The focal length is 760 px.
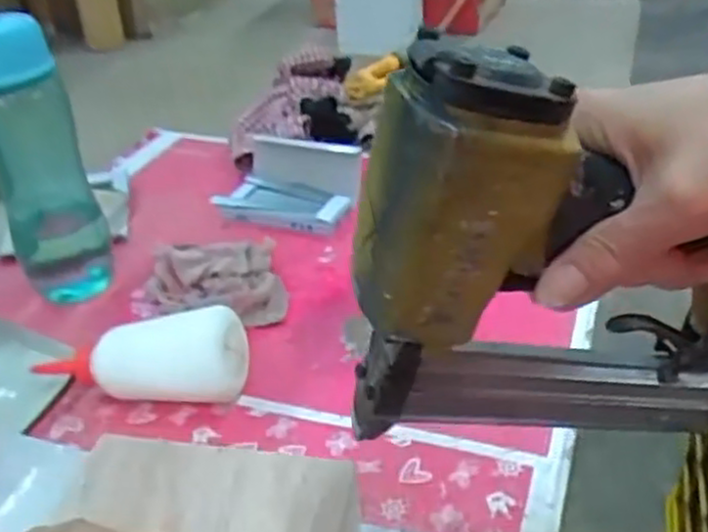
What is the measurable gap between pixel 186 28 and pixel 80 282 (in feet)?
2.684

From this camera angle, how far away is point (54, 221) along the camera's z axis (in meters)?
0.670

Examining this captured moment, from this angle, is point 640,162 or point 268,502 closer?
point 640,162

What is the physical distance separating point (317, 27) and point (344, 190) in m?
0.711

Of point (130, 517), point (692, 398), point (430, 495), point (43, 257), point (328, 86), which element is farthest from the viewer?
point (328, 86)

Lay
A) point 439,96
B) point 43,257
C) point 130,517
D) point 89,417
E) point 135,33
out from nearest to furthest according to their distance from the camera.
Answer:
1. point 439,96
2. point 130,517
3. point 89,417
4. point 43,257
5. point 135,33

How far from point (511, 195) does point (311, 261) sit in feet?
1.462

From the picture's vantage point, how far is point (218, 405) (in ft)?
1.733

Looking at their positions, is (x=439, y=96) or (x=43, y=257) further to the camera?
(x=43, y=257)

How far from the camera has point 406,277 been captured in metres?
0.265

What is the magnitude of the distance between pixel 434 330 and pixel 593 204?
0.075 metres

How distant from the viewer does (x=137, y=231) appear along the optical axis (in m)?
0.764

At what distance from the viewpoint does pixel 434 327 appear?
0.278m

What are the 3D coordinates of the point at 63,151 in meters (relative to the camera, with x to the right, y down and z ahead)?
(-0.239, -0.095, 0.624)

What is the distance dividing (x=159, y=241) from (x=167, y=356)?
242mm

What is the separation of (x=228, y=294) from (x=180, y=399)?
10.8cm

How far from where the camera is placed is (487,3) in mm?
1269

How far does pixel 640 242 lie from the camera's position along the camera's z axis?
0.269m

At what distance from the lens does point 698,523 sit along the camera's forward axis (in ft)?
3.294

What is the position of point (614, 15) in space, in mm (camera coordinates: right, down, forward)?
(466, -449, 1357)

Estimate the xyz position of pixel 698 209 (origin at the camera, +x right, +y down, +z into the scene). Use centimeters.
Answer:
(12.1, -2.0, 26.5)

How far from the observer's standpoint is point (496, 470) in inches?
18.15

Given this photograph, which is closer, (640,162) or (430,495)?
(640,162)
